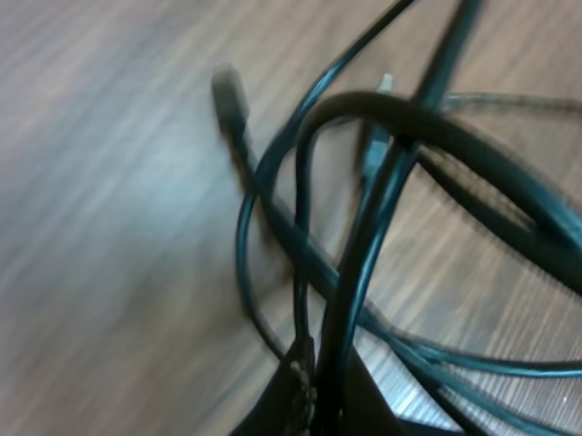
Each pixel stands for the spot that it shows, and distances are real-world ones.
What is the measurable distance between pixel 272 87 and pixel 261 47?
0.019 metres

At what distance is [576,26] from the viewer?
0.210 metres

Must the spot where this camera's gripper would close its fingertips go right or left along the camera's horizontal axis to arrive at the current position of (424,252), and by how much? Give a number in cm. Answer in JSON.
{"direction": "right", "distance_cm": 5.4}

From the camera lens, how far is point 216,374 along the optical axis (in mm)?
160

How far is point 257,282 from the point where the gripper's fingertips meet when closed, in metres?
0.075

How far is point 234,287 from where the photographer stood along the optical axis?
16.5 cm

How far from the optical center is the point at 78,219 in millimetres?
159

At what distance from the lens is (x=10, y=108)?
159 millimetres

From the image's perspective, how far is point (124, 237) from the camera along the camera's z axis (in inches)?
6.32

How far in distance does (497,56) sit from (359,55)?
79 millimetres

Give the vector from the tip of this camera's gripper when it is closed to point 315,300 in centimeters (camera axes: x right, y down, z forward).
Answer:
(0.2, 0.2, 7.4)

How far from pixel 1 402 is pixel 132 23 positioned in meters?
0.152

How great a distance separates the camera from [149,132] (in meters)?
0.166

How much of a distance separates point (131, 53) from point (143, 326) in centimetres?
11.1

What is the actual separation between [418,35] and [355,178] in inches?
3.26

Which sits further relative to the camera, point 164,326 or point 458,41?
point 458,41

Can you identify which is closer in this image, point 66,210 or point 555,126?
point 66,210

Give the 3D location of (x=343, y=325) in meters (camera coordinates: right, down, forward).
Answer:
(0.011, 0.023, 0.083)

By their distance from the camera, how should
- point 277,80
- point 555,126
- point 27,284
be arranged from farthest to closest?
1. point 555,126
2. point 277,80
3. point 27,284

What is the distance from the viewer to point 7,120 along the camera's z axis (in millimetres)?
159

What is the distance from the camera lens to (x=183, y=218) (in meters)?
0.165

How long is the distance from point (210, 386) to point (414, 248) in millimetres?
106

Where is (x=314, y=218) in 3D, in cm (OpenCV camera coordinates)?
(1.1, 0.0, 17.3)

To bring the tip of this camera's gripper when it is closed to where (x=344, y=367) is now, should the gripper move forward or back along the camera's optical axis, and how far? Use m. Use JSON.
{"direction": "back", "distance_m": 0.020}

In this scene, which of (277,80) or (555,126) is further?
(555,126)

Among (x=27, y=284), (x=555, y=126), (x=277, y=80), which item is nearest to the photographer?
(x=27, y=284)

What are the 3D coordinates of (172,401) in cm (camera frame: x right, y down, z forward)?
(-4.5, 7.1, 15.7)
